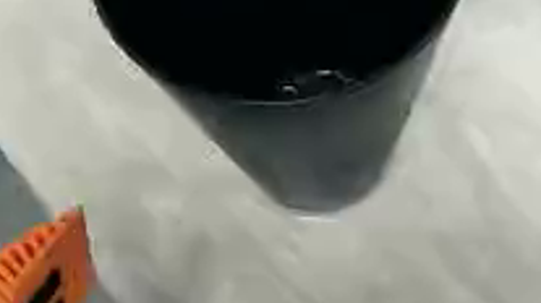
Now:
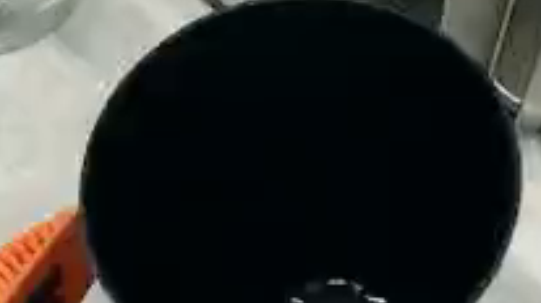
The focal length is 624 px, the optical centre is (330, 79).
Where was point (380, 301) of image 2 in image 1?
[363, 89]
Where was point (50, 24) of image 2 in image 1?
out of view
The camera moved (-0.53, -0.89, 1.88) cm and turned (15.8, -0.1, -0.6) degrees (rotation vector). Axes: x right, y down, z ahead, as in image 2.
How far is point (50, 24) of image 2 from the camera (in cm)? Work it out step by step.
In image 1: out of view, so can't triangulate
Estimated depth ≈ 36.6 cm
